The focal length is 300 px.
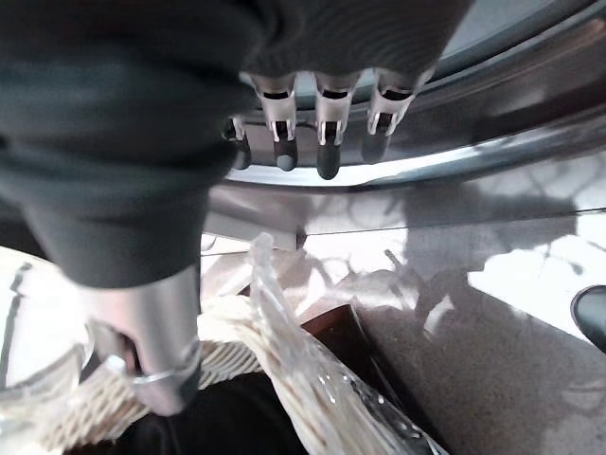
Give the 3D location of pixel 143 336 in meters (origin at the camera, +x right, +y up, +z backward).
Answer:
(-0.034, -0.022, -0.069)

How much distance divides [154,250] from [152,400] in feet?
0.15

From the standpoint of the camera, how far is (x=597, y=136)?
0.17 metres

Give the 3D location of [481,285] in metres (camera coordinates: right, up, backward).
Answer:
(0.313, -0.072, -0.490)

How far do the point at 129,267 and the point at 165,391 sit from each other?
3.9 centimetres

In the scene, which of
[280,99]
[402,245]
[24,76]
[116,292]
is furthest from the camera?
[402,245]

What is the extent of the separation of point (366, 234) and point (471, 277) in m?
0.21

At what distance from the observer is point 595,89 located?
0.494 feet

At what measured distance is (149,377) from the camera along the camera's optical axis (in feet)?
0.25

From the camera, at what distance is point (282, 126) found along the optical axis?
15.5 cm

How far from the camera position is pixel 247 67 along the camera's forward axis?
0.207ft

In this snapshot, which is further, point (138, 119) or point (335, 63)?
point (335, 63)

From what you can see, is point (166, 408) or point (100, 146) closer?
point (100, 146)

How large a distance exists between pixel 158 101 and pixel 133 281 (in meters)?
0.04

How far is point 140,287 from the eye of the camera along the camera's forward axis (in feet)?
0.21

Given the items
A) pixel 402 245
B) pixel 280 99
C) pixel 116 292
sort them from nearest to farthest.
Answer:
pixel 116 292
pixel 280 99
pixel 402 245

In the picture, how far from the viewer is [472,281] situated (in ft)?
1.64

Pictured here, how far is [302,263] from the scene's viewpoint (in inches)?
29.15

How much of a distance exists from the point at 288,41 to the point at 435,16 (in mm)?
30

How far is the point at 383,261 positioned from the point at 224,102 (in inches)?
23.19

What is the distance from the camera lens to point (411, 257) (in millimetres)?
569

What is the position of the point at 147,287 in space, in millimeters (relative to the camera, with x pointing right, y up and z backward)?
(-30, -10, -64)
